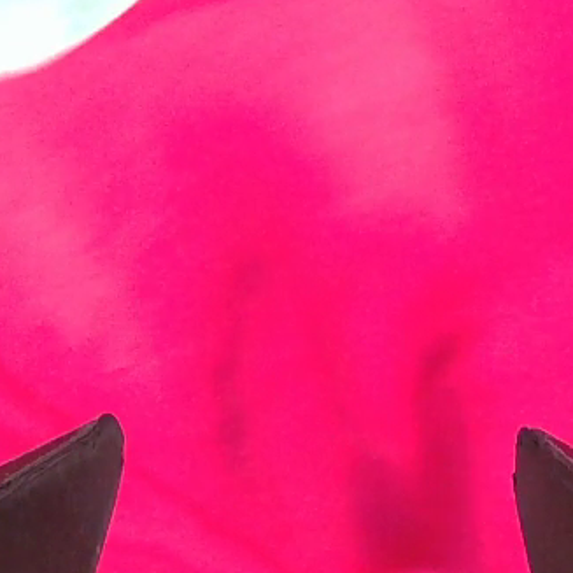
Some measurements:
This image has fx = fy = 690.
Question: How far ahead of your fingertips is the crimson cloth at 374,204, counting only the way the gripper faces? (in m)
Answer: About 0.076 metres along the axis.

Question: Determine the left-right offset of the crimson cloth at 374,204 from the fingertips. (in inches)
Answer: Something like 0.5 inches to the right.

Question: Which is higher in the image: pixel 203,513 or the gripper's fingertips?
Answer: The gripper's fingertips are higher in the image.

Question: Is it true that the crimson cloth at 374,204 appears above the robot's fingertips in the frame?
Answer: Yes.

